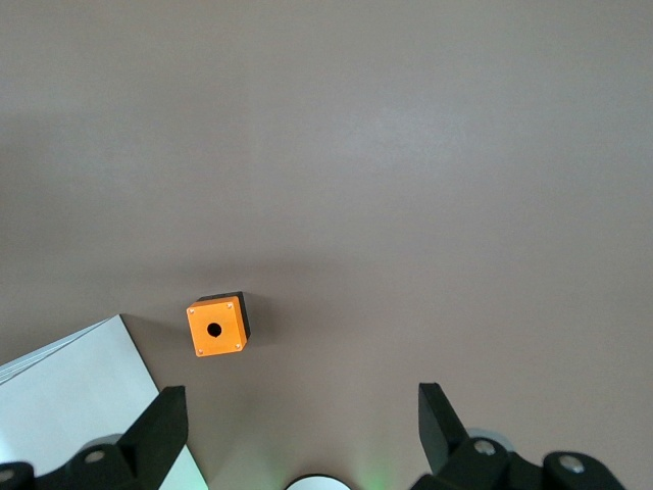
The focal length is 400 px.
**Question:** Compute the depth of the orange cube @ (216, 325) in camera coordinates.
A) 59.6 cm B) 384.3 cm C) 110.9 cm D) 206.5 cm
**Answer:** A

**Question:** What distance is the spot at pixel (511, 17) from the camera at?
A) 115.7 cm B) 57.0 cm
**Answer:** B

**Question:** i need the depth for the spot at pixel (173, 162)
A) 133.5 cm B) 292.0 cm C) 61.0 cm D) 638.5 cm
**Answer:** C

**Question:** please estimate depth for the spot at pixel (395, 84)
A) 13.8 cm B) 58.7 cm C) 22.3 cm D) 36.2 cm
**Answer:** B

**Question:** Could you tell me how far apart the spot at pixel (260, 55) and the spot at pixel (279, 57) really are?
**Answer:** 2.8 cm

